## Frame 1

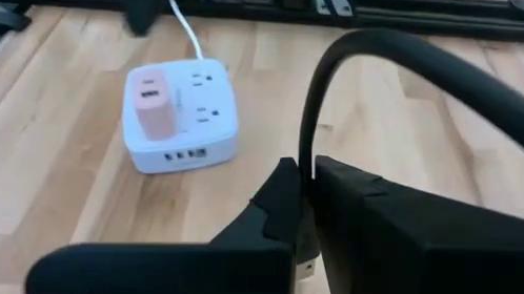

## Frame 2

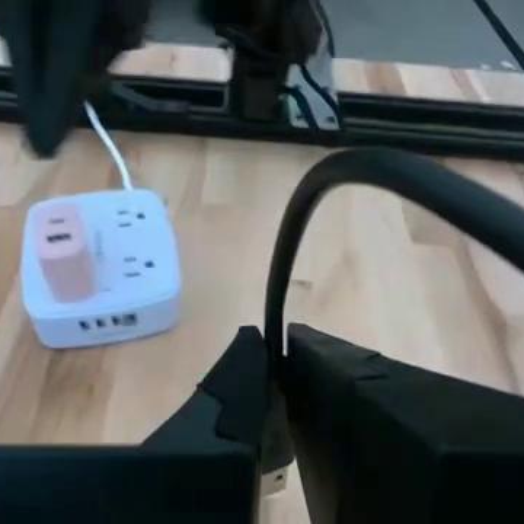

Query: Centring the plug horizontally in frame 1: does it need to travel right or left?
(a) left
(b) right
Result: b
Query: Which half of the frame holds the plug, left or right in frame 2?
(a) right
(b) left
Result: b
